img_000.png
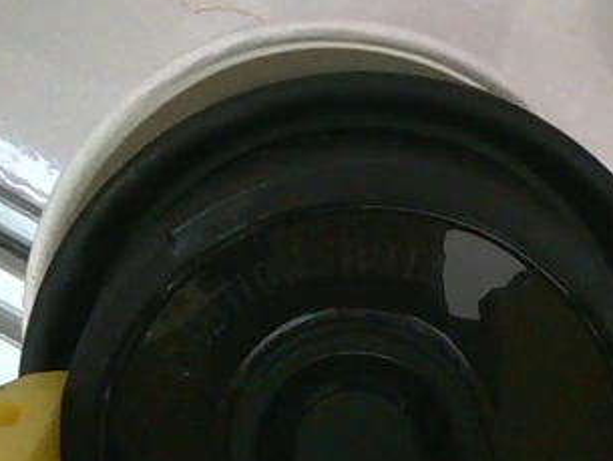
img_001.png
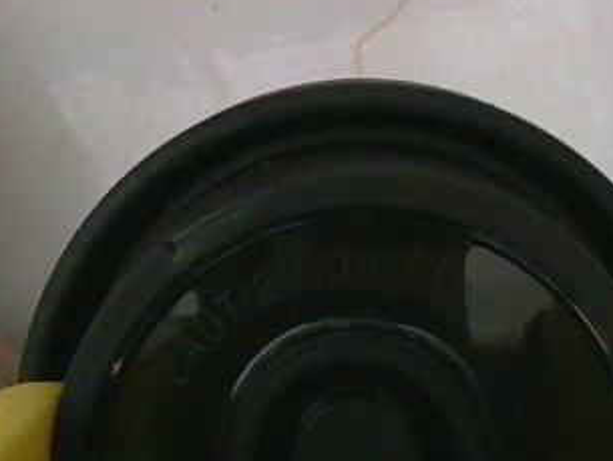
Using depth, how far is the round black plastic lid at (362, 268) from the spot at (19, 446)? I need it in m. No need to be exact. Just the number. 0.04
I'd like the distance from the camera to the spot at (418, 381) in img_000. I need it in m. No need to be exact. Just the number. 0.08
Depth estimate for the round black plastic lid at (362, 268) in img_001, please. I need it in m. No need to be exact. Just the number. 0.09
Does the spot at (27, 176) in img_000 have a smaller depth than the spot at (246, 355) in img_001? No.
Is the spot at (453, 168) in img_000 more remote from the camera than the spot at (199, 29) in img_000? No.
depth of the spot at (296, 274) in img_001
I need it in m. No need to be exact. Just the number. 0.09
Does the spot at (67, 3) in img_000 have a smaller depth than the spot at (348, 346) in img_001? No.
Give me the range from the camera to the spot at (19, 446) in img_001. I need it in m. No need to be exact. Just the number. 0.08
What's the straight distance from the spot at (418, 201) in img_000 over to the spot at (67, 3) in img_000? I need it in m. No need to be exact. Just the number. 0.17
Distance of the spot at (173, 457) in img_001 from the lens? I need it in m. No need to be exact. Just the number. 0.09
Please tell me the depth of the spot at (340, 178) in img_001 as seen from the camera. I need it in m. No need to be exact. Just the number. 0.08
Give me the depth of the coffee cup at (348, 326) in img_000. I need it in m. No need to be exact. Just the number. 0.08
